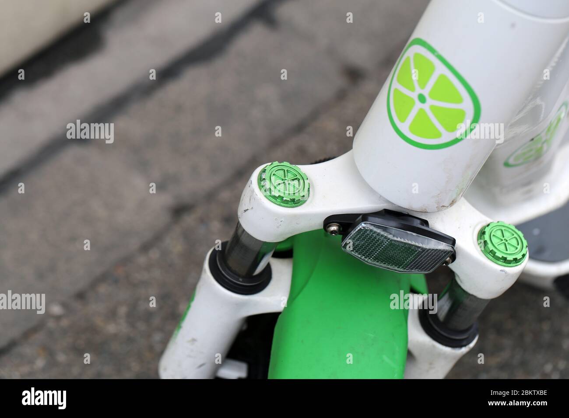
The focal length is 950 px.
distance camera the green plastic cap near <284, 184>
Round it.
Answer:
Approximately 66 cm.
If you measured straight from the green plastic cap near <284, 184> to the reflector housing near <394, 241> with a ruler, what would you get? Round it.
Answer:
That's roughly 8 cm.
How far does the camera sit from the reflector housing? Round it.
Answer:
That's 65 cm.
